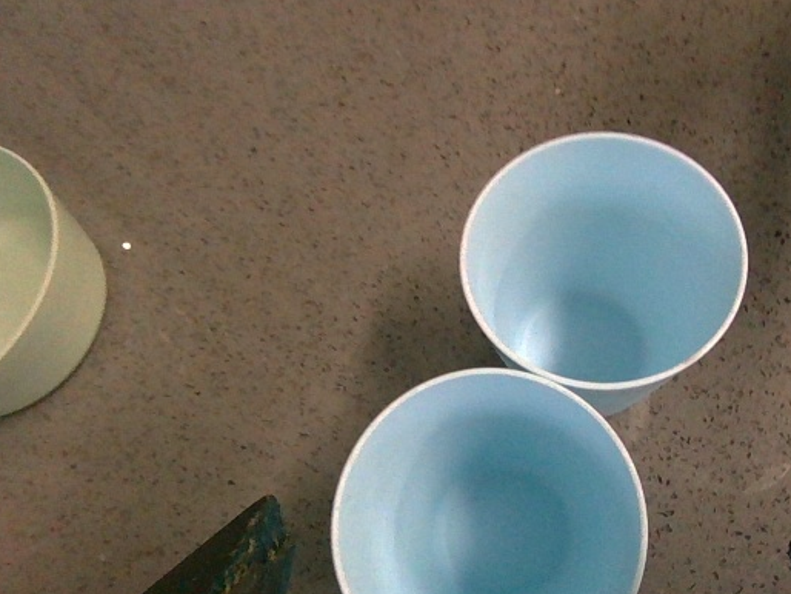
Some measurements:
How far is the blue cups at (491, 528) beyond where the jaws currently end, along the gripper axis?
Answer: 8.9 cm
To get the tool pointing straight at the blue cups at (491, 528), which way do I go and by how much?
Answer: 0.3 cm left and 9.2 cm down
